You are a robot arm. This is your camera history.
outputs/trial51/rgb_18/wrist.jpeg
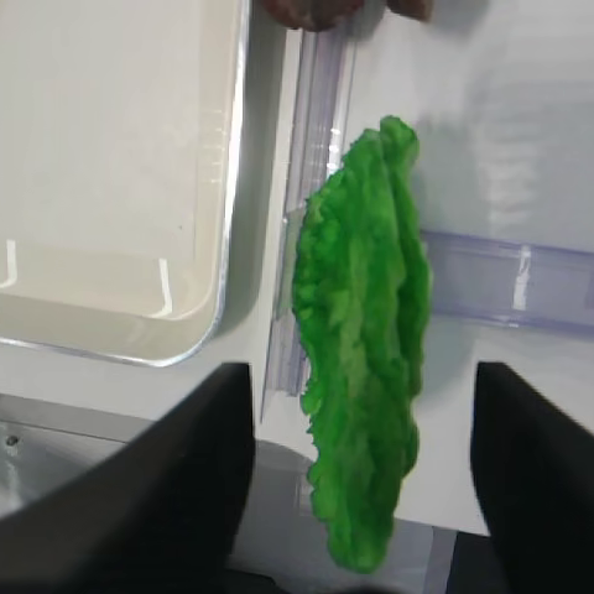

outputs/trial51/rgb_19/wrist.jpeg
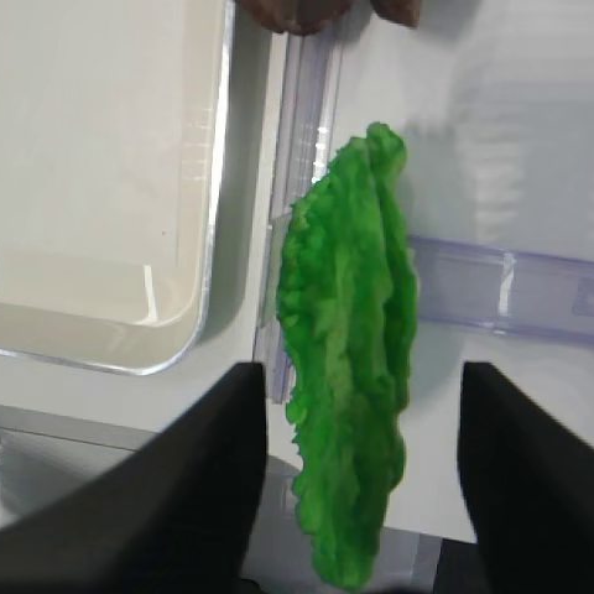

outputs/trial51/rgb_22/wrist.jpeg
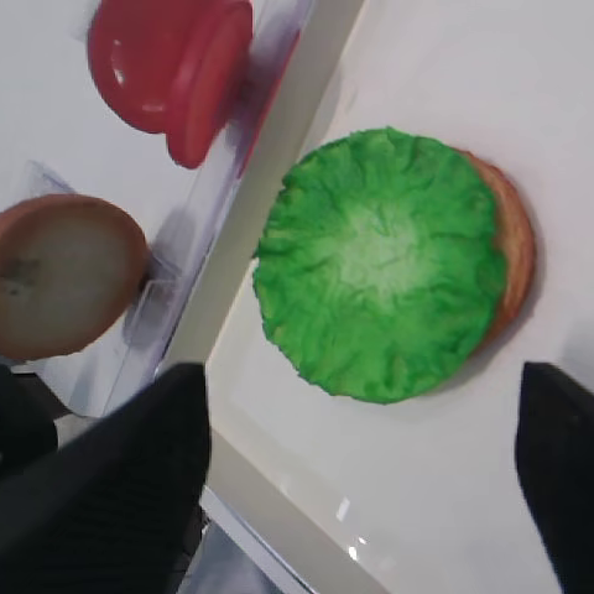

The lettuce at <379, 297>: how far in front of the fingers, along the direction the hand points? 10.4 centimetres
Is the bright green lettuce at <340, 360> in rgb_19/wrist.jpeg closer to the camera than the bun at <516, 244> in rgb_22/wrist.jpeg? yes
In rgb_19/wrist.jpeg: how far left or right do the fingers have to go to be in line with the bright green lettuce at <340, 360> 0.5 centimetres left
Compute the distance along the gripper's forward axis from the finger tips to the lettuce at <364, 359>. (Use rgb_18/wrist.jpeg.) 3.9 centimetres
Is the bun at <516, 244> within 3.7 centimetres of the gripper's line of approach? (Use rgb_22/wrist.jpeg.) no
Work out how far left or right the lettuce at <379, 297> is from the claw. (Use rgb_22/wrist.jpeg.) 0.7 centimetres right
